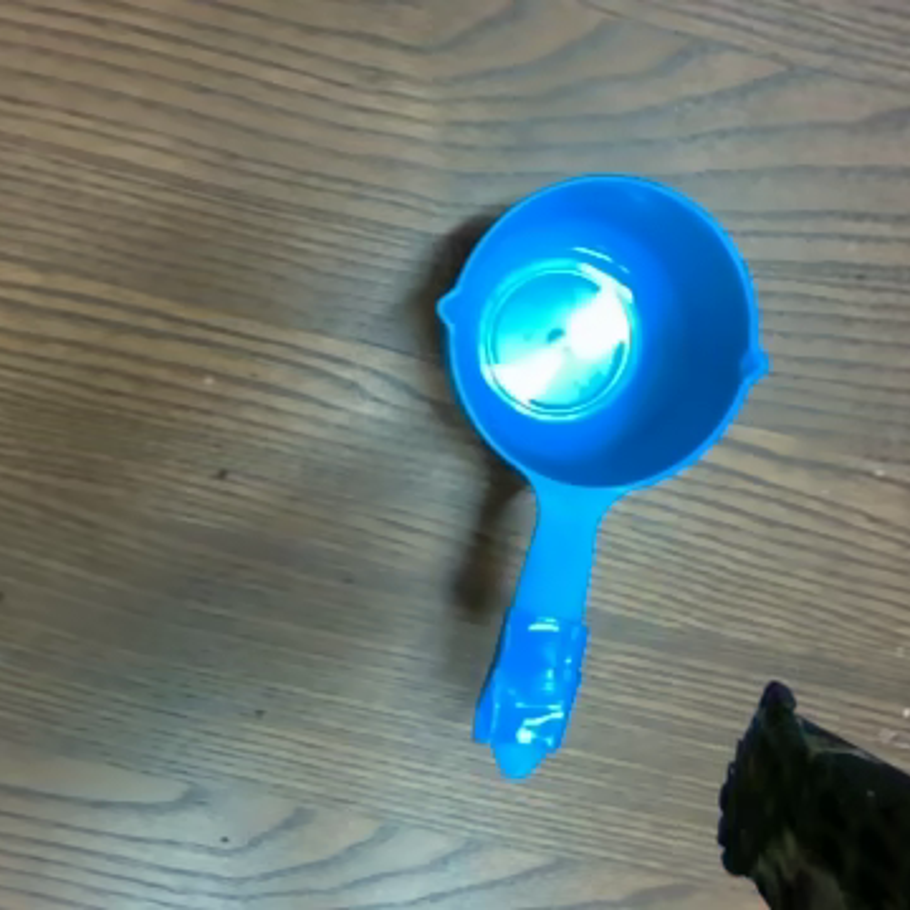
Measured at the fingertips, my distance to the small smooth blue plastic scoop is 20.6 cm.
